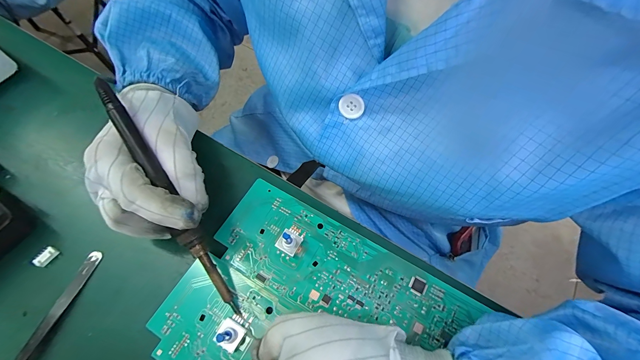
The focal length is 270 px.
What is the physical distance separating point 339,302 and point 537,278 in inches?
44.19

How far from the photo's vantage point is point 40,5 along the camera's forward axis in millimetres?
834

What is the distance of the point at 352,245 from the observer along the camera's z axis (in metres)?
0.245

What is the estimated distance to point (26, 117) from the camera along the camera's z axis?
0.291 meters

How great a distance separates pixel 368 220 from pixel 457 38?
25.6 cm

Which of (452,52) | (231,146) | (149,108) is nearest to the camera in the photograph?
(452,52)

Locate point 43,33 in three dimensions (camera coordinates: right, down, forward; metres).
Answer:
(-1.229, -0.653, 1.213)

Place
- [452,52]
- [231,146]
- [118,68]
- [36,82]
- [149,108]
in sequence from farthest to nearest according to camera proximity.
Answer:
[231,146] → [36,82] → [118,68] → [149,108] → [452,52]

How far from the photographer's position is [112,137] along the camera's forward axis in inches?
7.88

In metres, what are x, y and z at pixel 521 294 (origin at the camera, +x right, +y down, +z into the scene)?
(0.721, 0.411, 0.977)

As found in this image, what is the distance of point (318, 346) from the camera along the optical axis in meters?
0.155

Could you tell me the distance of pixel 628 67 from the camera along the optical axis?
0.120 m

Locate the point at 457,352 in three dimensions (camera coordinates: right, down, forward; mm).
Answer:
(77, 97, 153)

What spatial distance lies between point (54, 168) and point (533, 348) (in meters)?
0.399

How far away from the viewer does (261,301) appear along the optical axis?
0.738ft

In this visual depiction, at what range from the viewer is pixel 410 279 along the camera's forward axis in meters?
0.233

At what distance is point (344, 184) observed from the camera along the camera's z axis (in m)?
0.302

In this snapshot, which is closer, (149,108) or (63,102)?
(149,108)

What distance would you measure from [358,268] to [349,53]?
0.175m

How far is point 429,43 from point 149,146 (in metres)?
0.203

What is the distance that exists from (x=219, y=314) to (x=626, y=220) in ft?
0.931

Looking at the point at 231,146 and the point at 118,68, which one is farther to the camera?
the point at 231,146
